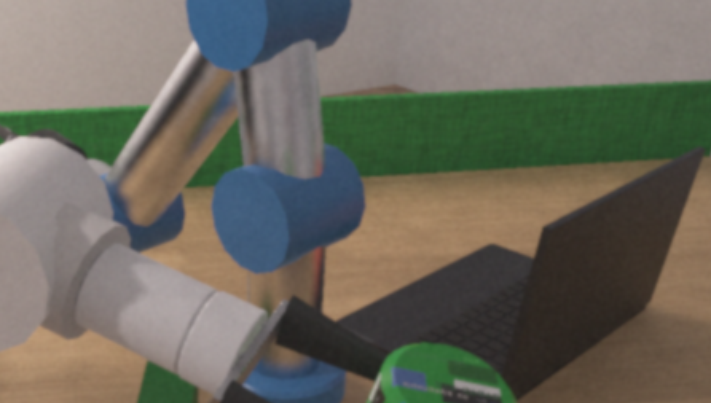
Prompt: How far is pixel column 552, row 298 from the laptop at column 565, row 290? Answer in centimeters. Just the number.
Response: 2.2

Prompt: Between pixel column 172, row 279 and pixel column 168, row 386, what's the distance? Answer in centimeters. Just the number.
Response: 26.2

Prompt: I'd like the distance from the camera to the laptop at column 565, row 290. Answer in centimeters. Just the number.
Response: 84.8

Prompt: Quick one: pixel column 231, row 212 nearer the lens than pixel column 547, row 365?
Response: yep

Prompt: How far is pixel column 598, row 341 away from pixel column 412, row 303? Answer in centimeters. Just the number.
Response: 20.0

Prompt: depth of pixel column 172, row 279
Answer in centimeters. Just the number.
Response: 53.7

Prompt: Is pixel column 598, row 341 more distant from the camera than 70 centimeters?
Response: yep

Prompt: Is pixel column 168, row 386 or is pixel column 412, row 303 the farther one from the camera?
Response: pixel column 412, row 303

